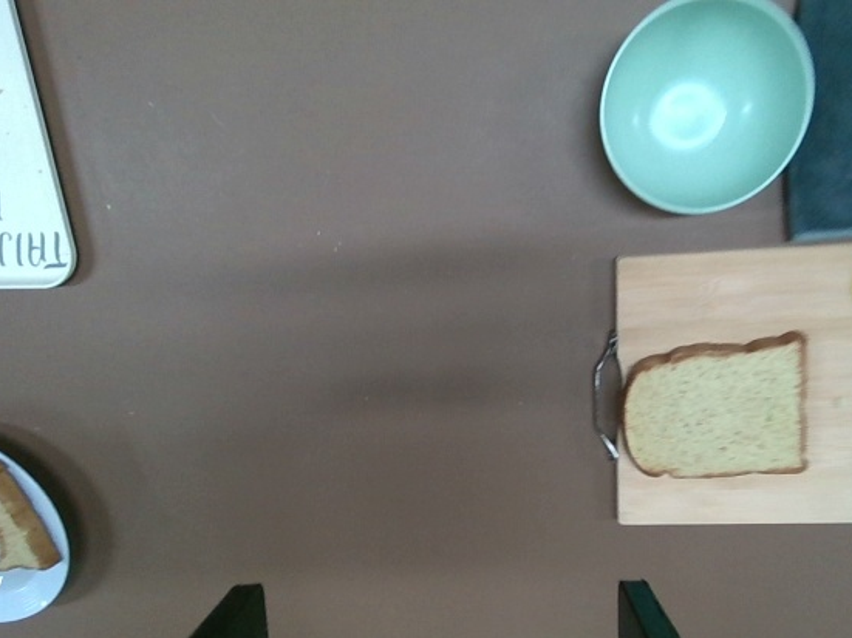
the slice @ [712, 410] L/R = right
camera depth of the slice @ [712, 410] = 0.476 m
